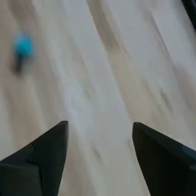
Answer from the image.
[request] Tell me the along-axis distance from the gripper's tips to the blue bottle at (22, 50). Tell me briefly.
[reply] 6.4 inches more.
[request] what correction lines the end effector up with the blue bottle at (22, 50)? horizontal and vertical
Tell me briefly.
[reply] Approximately 3.8 inches left and 1.3 inches up.
